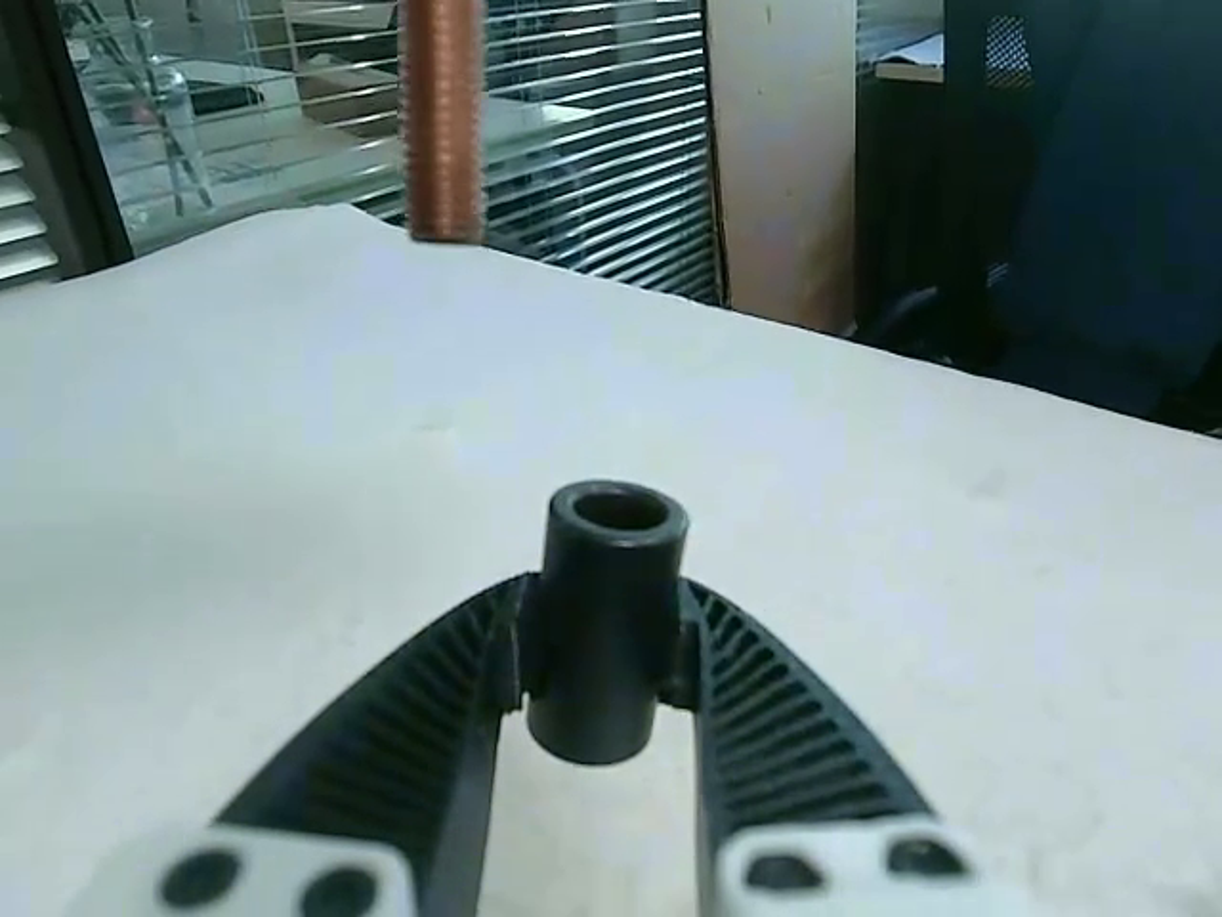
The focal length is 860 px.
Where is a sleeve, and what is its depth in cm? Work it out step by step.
Position in the image: (608, 614)
Edge pixels: (581, 764), (618, 481)
Apparent span = sqrt((618 - 581)^2 + (764 - 481)^2) = 285 px
Real span: about 4.3 cm
Depth = focal length * real span / apparent span = 860 * 4.3 / 285 = 13.0 cm
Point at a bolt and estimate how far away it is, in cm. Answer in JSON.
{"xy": [442, 115], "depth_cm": 8.9}
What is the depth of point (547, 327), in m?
0.524
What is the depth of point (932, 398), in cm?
43.5
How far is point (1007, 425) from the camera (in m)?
0.410
